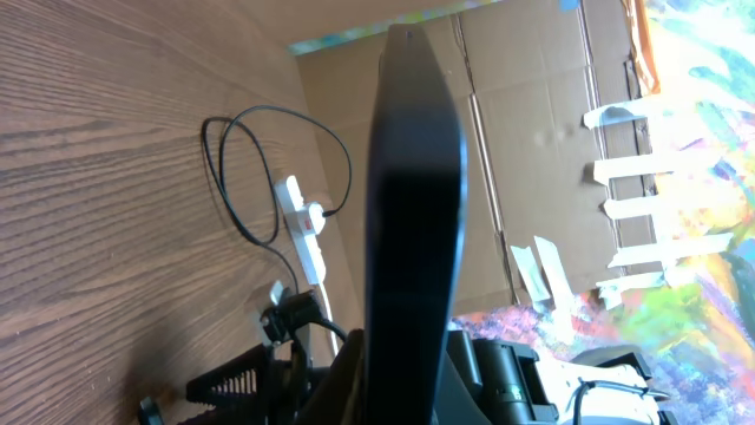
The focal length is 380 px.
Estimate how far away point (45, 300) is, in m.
0.231
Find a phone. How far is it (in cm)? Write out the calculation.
Position in the image: (412, 202)
Edge pixels: (366, 223), (462, 228)
Apparent size = √((462 - 366)² + (228 - 223)²) = 96 px
Actual size ≈ 1.2 cm
Depth = focal length × actual size / apparent size = 380 × 1.2 / 96 = 4.8 cm
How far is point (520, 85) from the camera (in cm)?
101.1
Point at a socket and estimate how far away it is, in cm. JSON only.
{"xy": [300, 221], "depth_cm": 66.9}
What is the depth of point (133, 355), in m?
0.287
